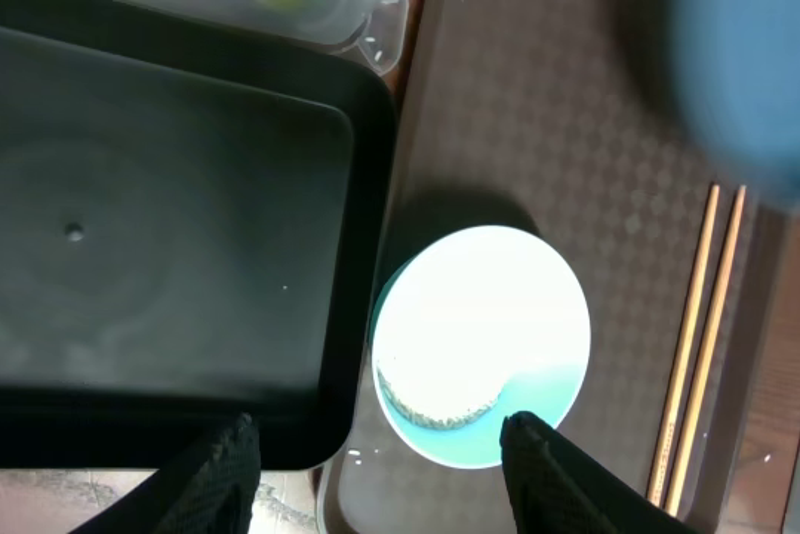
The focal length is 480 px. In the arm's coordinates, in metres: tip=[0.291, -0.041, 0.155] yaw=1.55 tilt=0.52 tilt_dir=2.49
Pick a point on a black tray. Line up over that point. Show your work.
Black tray: at (114, 125)
Spot straight below the gripper: (274, 317)
Offset right in the image ≈ -0.074 m
Offset up in the image ≈ 0.091 m
Image right, in the arm's axes = (cos(yaw), sin(yaw)) = (cos(1.55), sin(1.55)) = (0.021, 1.000)
Image up, in the arm's axes = (-sin(yaw), cos(yaw)) = (-1.000, 0.021)
Move = offset right × image right + offset up × image up = -0.074 × (0.021, 1.000) + 0.091 × (-1.000, 0.021) = (-0.093, -0.072) m
Goal = tip + move = (0.291, -0.041) + (-0.093, -0.072) = (0.198, -0.113) m
Length of the move = √((-0.093)² + (-0.072)²) = 0.118 m
Already lined up (within 0.02 m)? 0.118 ≥ 0.02, so no
